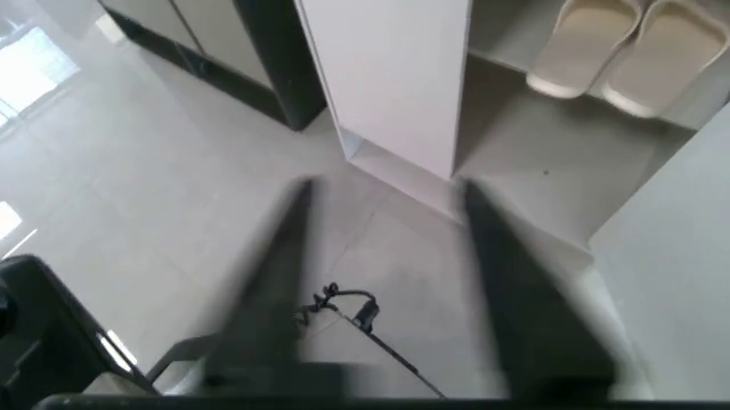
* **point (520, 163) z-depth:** 680 mm
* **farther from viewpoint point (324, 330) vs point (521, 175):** Point (324, 330)
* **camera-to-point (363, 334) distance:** 750 mm
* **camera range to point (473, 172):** 704 mm
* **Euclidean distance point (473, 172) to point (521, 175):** 85 mm
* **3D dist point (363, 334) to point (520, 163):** 450 mm
